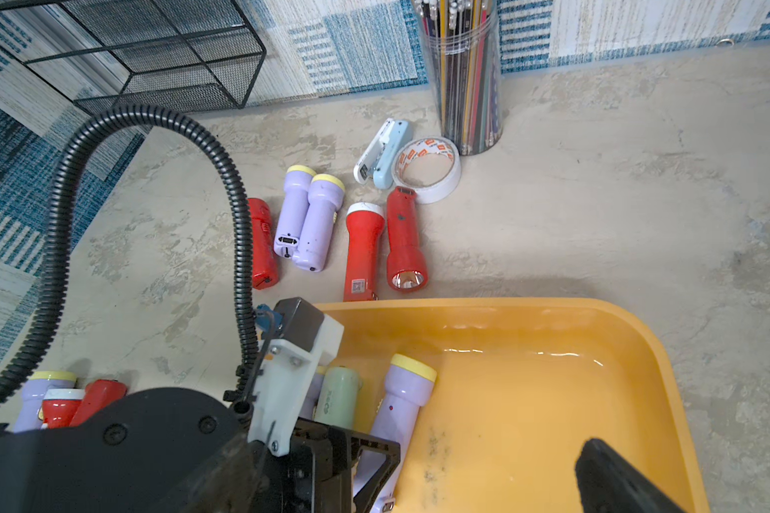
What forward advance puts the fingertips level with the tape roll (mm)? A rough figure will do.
The axial distance from the jaws to the tape roll is 417 mm.
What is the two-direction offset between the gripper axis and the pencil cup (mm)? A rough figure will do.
The end effector points straight at the pencil cup after shifting 47 mm right and 113 mm up.
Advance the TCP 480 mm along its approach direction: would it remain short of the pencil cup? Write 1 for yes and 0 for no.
0
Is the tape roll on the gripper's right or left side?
The tape roll lies to the gripper's right.
